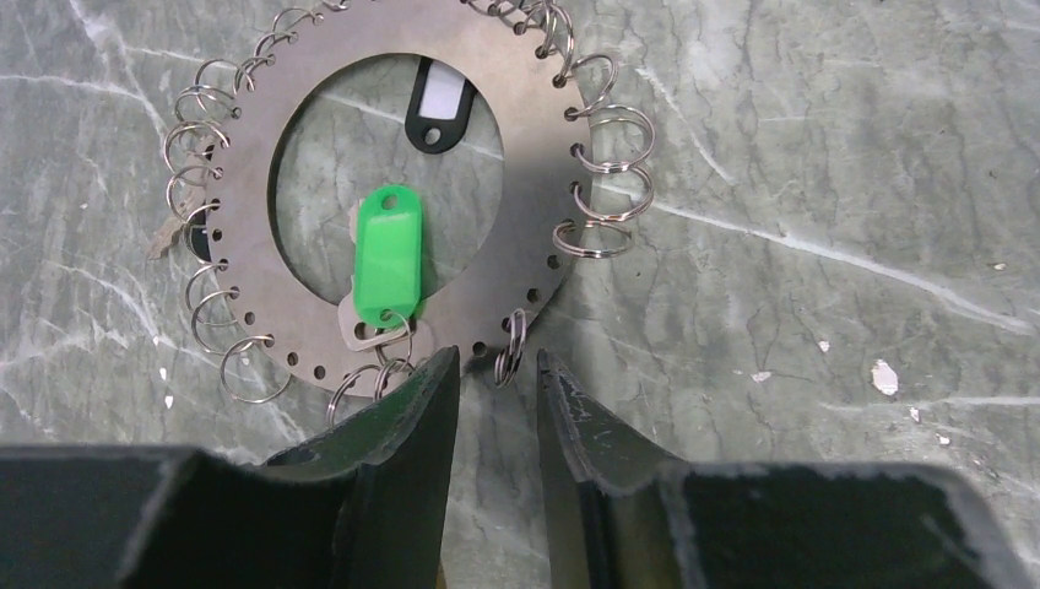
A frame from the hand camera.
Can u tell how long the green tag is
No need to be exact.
That's around 2 inches.
